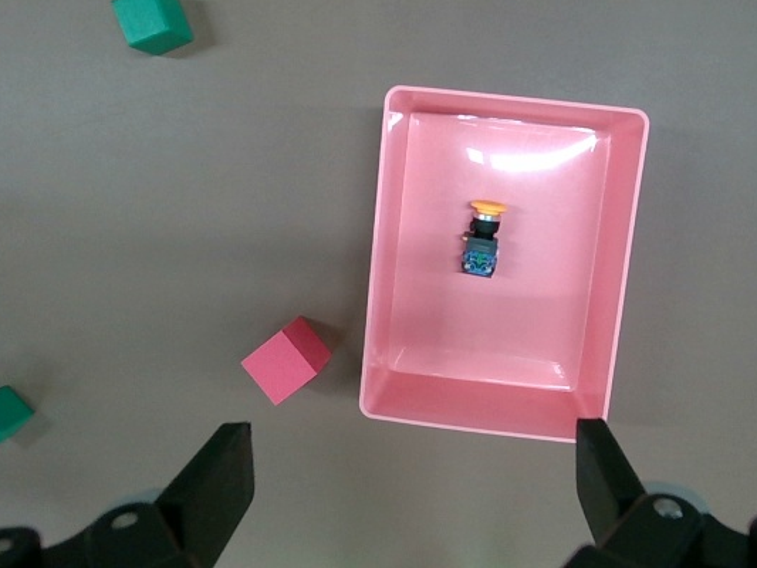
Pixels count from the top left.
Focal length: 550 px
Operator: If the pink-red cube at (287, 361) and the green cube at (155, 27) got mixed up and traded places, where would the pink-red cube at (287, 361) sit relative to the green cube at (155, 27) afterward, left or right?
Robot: left
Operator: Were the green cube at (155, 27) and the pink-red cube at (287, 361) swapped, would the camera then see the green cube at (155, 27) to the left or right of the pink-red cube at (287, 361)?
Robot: right
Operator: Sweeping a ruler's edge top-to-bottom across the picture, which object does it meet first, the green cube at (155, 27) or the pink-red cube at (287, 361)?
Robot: the green cube
